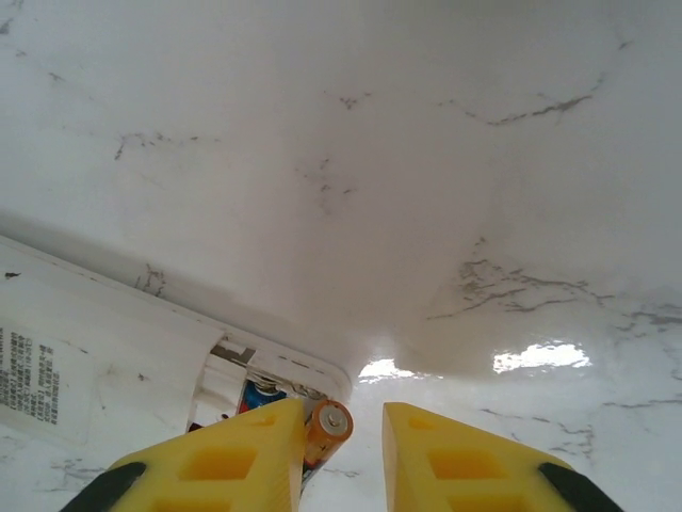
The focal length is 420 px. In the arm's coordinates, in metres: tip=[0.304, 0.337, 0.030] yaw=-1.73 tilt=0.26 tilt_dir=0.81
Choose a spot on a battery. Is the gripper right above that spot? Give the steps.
Battery: pixel (327, 425)
Going straight down, the gripper lands at: (343, 421)
Error right in the picture ≈ -0.003 m
Error up in the picture ≈ 0.000 m
Picture right, in the arm's axes = (cos(yaw), sin(yaw)) = (cos(-1.73), sin(-1.73)) = (-0.159, -0.987)
Picture up, in the arm's axes = (-sin(yaw), cos(yaw)) = (0.987, -0.159)
Move = error right · picture right + error up · picture up = -0.003 · (-0.159, -0.987) + 0.000 · (0.987, -0.159) = (0.000, 0.003) m
New position = tip + move = (0.304, 0.337) + (0.000, 0.003) = (0.304, 0.340) m
Length of the move = √(0.000² + 0.003²) = 0.003 m
Lined up (within 0.02 m)? 0.003 < 0.02, so yes
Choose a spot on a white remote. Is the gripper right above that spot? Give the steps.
White remote: pixel (128, 341)
Going straight down, the gripper lands at: (343, 421)
Error right in the picture ≈ -0.055 m
Error up in the picture ≈ 0.012 m
Picture right, in the arm's axes = (cos(yaw), sin(yaw)) = (cos(-1.73), sin(-1.73)) = (-0.159, -0.987)
Picture up, in the arm's axes = (-sin(yaw), cos(yaw)) = (0.987, -0.159)
Move = error right · picture right + error up · picture up = -0.055 · (-0.159, -0.987) + 0.012 · (0.987, -0.159) = (0.021, 0.052) m
New position = tip + move = (0.304, 0.337) + (0.021, 0.052) = (0.325, 0.389) m
Length of the move = √(0.021² + 0.052²) = 0.056 m
Lined up (within 0.02 m)? 0.056 ≥ 0.02, so no
